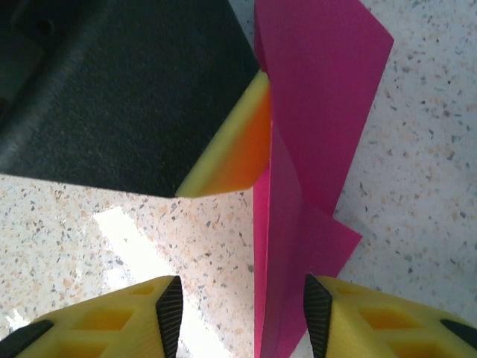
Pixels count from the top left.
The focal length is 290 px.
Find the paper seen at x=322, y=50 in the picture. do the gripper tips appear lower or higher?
lower
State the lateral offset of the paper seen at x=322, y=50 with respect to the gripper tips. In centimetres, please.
3.9 right
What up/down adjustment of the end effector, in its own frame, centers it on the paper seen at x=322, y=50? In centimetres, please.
6.7 up
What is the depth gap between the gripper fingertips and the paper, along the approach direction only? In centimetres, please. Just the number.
9.1
